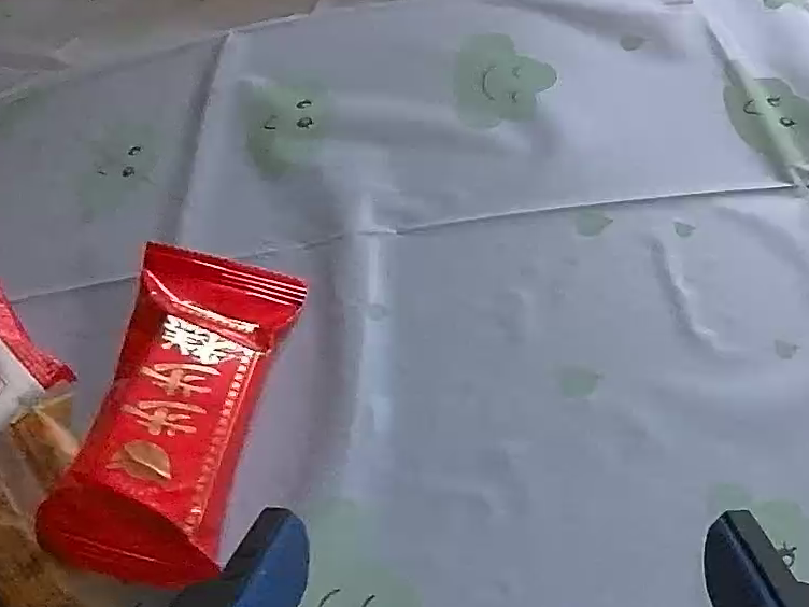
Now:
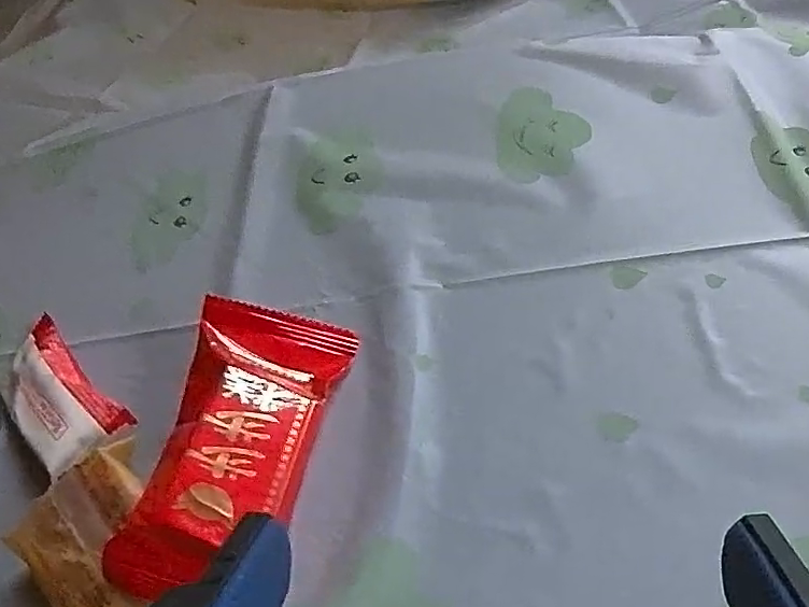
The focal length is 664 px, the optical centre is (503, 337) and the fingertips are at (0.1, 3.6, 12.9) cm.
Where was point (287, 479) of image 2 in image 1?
[228, 435]
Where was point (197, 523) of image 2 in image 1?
[133, 484]
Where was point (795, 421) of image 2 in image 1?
[771, 377]
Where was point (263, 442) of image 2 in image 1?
[203, 396]
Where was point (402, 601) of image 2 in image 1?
[351, 566]
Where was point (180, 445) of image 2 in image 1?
[116, 400]
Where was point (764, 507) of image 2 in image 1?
[742, 489]
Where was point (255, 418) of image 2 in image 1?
[195, 370]
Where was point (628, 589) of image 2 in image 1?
[593, 556]
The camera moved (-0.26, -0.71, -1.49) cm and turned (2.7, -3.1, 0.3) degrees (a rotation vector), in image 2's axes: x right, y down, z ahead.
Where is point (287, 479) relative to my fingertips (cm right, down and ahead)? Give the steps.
Match in image 1: (228, 435)
Lens distortion: too large to triangulate
Depth by eye: about 21.2 cm
Right of the camera: about -7.3 cm
Down from the camera: about 4.8 cm
Offset = (right, down, depth) - fingertips = (-7.3, 4.8, 21.2) - (0.1, 3.6, 12.9) = (-7.4, 1.2, 8.3) cm
Would closing now pinch that exact spot? no
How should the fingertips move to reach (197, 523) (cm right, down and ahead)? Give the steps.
Match in image 1: (133, 484)
Lens distortion: too large to triangulate
Depth by eye: about 19.0 cm
Right of the camera: about -9.8 cm
Down from the camera: about 5.9 cm
Offset = (right, down, depth) - fingertips = (-9.8, 5.9, 19.0) - (0.1, 3.6, 12.9) = (-9.9, 2.3, 6.1) cm
Would closing now pinch that exact spot? no
